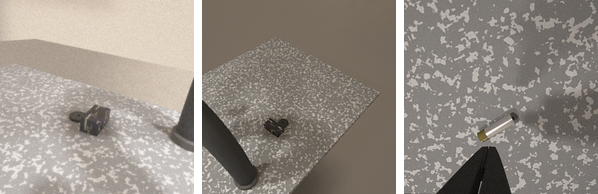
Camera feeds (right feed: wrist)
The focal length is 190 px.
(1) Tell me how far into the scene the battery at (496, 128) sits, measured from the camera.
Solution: 9.1 inches.
